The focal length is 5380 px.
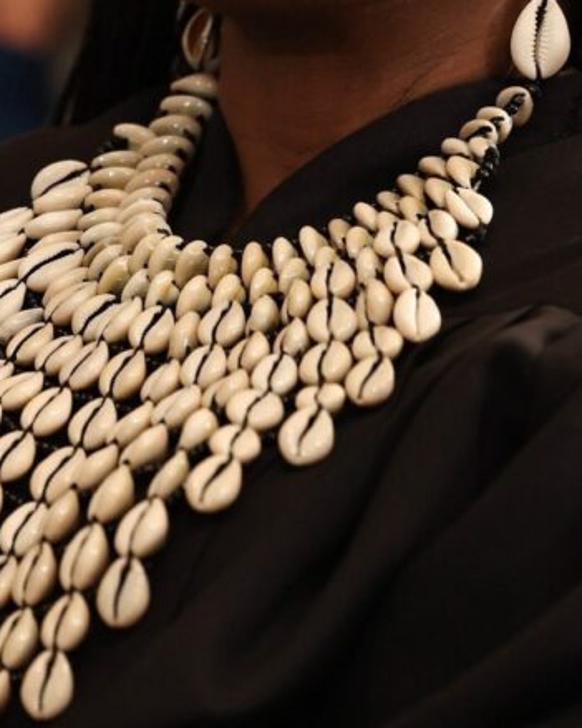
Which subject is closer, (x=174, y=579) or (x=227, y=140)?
(x=174, y=579)

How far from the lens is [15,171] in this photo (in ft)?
12.3

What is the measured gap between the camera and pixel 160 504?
2.99 meters

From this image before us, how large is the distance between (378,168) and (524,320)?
35 cm

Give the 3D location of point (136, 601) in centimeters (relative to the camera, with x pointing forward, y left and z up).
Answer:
(293, 8, -13)

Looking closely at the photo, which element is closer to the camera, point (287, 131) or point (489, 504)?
point (489, 504)

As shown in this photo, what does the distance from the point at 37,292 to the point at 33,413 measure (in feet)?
0.86

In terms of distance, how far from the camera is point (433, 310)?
3.06 meters

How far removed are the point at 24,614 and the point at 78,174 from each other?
0.72 meters

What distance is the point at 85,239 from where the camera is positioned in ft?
11.4

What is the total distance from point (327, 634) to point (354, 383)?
0.25 metres

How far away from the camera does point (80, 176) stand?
366 centimetres

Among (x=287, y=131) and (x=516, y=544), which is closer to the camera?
(x=516, y=544)

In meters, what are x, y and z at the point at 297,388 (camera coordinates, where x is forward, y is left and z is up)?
(3.07, 0.00, -0.01)

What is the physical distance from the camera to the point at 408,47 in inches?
135

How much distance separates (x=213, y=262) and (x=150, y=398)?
153 mm

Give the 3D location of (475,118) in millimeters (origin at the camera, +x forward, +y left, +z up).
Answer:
(3326, -114, 152)

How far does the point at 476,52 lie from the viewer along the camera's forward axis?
3.44 meters

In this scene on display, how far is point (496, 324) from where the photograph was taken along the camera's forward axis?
300cm

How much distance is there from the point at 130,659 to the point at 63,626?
0.07 metres

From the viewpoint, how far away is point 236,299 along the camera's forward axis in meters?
3.21
